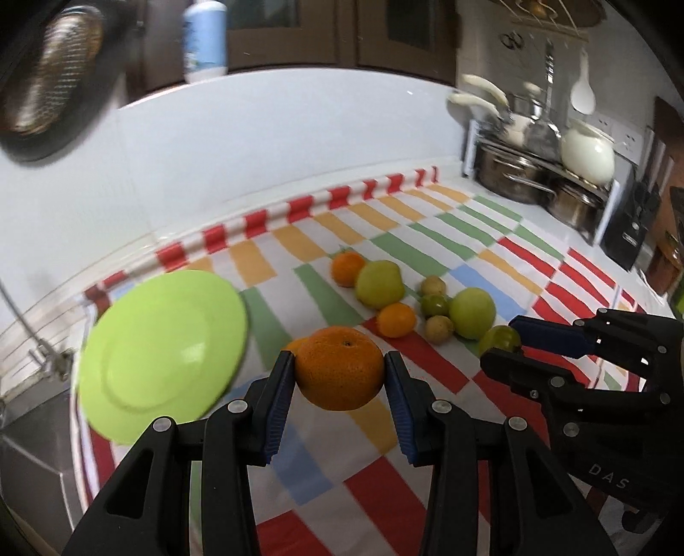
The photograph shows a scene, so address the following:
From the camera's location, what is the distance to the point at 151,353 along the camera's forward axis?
8.42 inches

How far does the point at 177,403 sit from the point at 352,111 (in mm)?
463

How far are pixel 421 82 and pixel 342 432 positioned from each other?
0.589 m

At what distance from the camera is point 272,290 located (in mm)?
287

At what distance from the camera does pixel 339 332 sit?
117mm

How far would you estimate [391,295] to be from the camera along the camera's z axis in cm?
23.7

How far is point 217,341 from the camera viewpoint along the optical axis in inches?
8.73

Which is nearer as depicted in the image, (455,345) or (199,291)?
(455,345)

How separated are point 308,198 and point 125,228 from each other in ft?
0.926

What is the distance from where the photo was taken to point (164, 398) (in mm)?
180

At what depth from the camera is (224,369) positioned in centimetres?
19.4

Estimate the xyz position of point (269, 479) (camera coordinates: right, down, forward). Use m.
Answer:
(-0.048, 0.130, 0.143)

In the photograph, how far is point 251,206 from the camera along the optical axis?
365 mm

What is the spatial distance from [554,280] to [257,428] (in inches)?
16.11

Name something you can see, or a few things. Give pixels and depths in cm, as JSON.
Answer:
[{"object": "pale green fruit", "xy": [381, 283], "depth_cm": 23.6}, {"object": "small orange", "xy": [396, 320], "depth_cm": 22.2}, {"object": "green apple", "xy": [473, 313], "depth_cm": 21.1}, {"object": "striped cloth", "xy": [385, 479], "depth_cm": 14.3}, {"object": "lime plate", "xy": [163, 355], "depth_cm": 21.5}]

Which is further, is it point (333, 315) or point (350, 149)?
point (350, 149)

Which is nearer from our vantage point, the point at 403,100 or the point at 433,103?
the point at 403,100

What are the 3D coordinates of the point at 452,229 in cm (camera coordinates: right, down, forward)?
(18.2, -9.9, 38.8)
